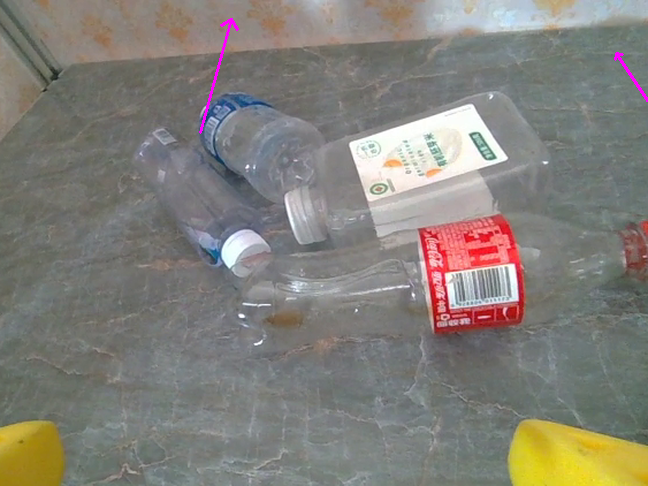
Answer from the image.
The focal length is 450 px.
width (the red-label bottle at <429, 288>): 46 millimetres.
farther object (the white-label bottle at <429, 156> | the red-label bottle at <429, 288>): The white-label bottle.
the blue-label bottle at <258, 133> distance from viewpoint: 324 millimetres.
